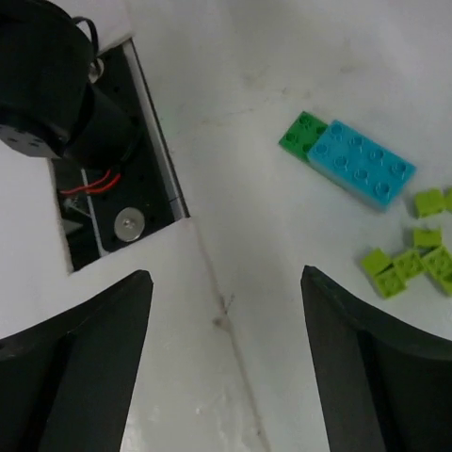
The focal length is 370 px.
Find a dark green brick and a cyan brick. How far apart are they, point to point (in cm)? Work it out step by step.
Dark green brick: pixel (301, 134), depth ≈ 27.5 cm
Cyan brick: pixel (362, 164), depth ≈ 23.9 cm
Difference in the image plane ≈ 4.3 cm
Depth difference = 27.5 − 23.9 = 3.6 cm
Straight-line distance = √(difference in the image plane² + depth difference²) = √(4.3² + 3.6²) = 5.6 cm
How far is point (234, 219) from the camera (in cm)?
29.2
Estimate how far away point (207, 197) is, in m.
0.304
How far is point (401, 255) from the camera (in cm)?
23.4
